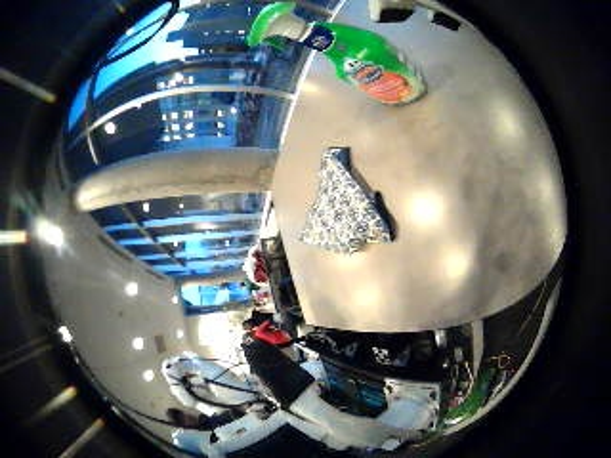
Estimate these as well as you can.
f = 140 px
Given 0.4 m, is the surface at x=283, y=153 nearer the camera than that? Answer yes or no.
No
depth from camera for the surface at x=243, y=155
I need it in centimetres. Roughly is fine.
Approximately 151 cm
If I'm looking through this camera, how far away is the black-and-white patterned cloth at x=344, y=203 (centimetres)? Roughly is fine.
Approximately 33 cm
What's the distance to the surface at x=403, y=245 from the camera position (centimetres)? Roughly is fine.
Approximately 23 cm
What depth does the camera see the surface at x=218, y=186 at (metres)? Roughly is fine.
Approximately 1.51 m
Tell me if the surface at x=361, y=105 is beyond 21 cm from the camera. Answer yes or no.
Yes
